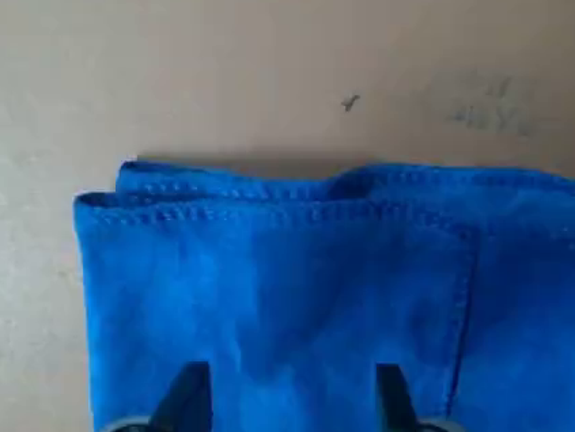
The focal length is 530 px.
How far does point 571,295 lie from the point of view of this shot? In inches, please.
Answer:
6.4 in.
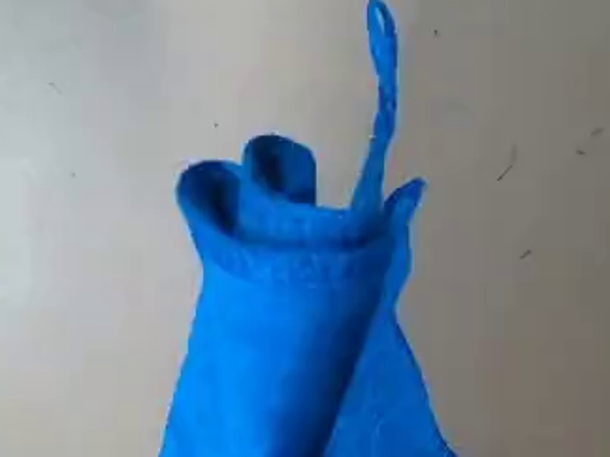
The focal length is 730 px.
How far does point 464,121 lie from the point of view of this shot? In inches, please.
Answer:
18.4 in.
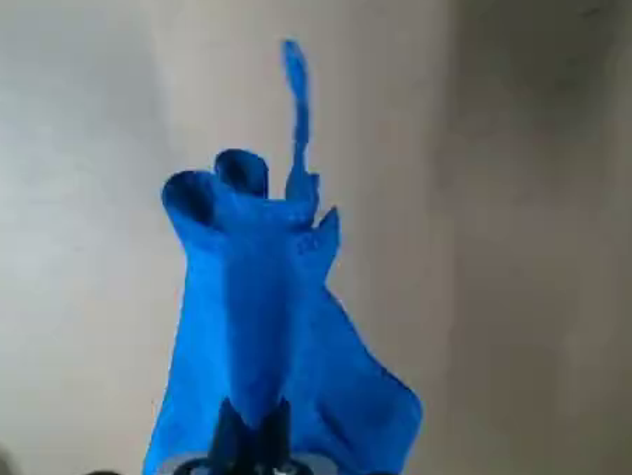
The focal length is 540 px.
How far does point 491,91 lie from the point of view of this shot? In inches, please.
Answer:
13.4 in.
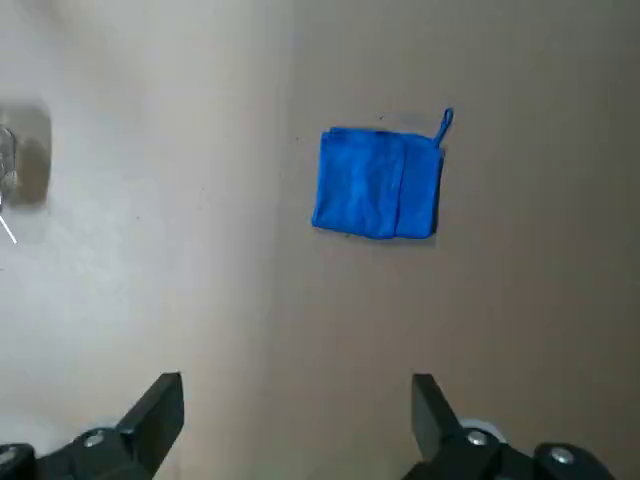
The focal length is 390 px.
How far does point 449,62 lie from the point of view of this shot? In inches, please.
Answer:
21.0 in.
